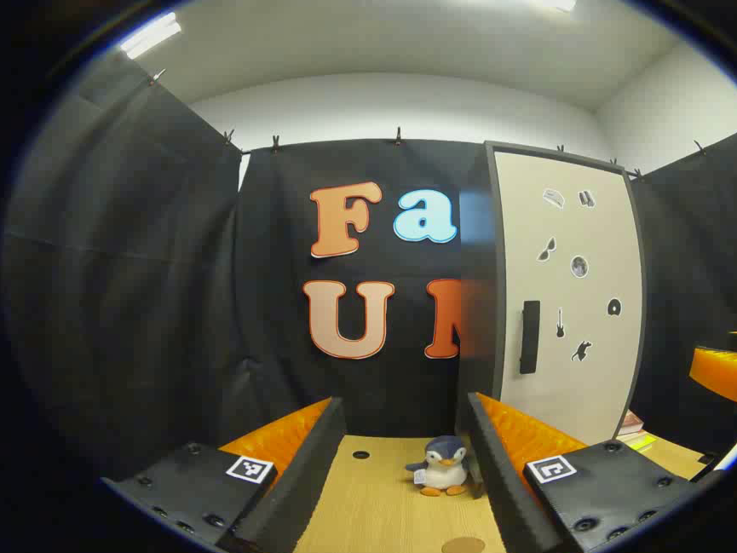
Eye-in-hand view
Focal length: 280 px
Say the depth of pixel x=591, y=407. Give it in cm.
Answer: I'd estimate 37.7 cm.
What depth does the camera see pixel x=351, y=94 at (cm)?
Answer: It's 138.5 cm away.
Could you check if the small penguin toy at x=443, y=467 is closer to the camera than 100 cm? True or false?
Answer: True
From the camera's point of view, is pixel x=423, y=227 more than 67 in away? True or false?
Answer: False
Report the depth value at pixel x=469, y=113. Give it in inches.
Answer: I'd say 52.6 in.
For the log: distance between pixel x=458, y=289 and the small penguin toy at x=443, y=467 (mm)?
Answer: Roughly 645 mm in a straight line.
